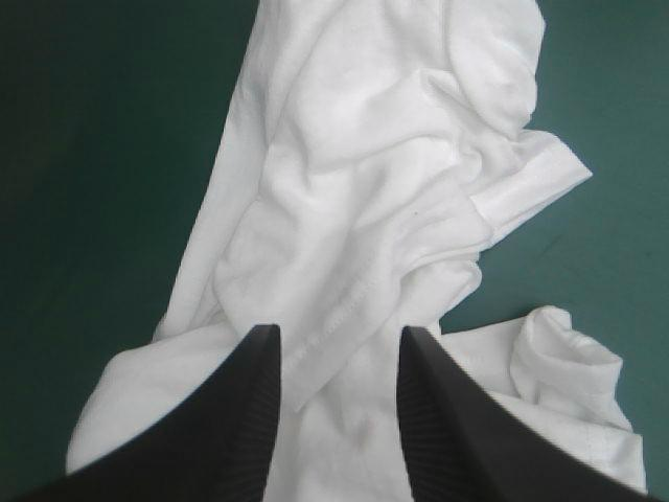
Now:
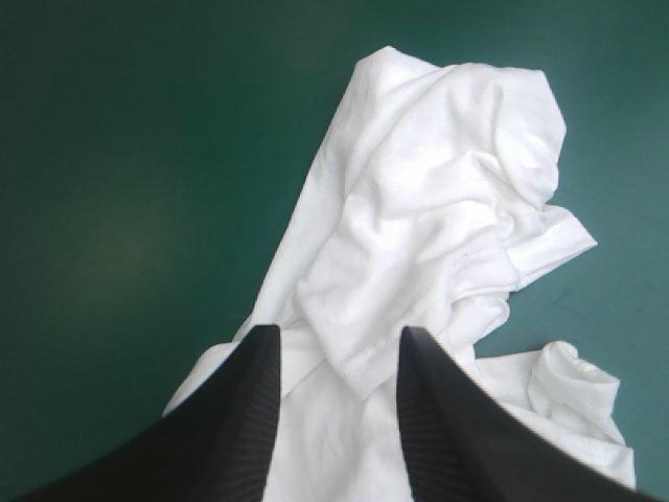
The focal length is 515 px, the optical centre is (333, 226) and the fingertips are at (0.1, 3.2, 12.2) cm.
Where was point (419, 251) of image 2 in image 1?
[359, 212]
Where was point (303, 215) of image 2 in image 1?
[223, 175]
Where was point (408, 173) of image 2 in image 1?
[339, 108]
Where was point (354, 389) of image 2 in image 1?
[286, 400]
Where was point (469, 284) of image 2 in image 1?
[425, 249]
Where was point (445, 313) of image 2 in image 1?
[393, 293]
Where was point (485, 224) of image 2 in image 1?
[443, 167]
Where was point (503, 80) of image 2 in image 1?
out of view
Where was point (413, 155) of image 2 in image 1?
[343, 83]
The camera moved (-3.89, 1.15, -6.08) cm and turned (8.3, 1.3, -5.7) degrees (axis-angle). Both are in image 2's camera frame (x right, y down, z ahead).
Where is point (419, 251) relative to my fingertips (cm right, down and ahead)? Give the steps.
Same point in image 1: (359, 212)
Lens distortion: small
Without the rotation = (359, 212) rotated by (-8.3, -1.3, 5.7) degrees = (345, 289)
Disparity in x = 345 - 419 = -74 px
Pixels from centre = 345 - 333 = 12 px
Depth = (focal length * move right - pixels from centre * move ahead) / disparity = (515 * (-3.89) - 12 * (-6.08)) / (-74) = (-2003.35 - (-72.96)) / (-74) = -1930.39 / (-74) = 26.1 cm
Right of the camera = (x - centre x) * depth / focal length = (419 - 333) * 26.1 / 515 = 4.4 cm
Down from the camera = (y - centre y) * depth / focal length = (251 - 226) * 26.1 / 515 = 1.3 cm
Offset = (right, down, depth) - fingertips = (4.4, 1.3, 26.1) - (0.1, 3.2, 12.2) = (4.3, -1.9, 13.9) cm
Is that point where the fingertips would close? no
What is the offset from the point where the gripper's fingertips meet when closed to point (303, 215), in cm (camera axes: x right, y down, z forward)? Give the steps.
Same point in image 1: (223, 175)
Lens distortion: small
Without the rotation = (223, 175) rotated by (-8.3, -1.3, 5.7) degrees = (213, 238)
Disparity in x = 213 - 303 = -90 px
Pixels from centre = 213 - 333 = -120 px
Depth = (focal length * move right - pixels from centre * move ahead) / disparity = (515 * (-3.89) - (-120) * (-6.08)) / (-90) = (-2003.35 - 729.6) / (-90) = -2732.95 / (-90) = 30.4 cm
Right of the camera = (x - centre x) * depth / focal length = (303 - 333) * 30.4 / 515 = -1.8 cm
Down from the camera = (y - centre y) * depth / focal length = (215 - 226) * 30.4 / 515 = -0.6 cm
Offset = (right, down, depth) - fingertips = (-1.8, -0.6, 30.4) - (0.1, 3.2, 12.2) = (-1.9, -3.8, 18.2) cm
Is that point where the fingertips would close? no
